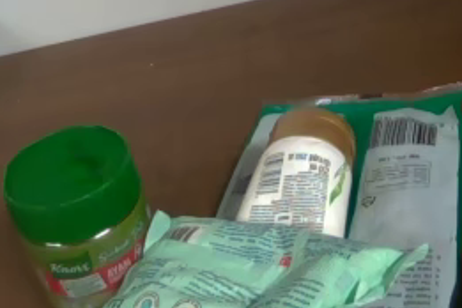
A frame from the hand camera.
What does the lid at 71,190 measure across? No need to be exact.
6 centimeters.
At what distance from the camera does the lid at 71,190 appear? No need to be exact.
27 centimeters.
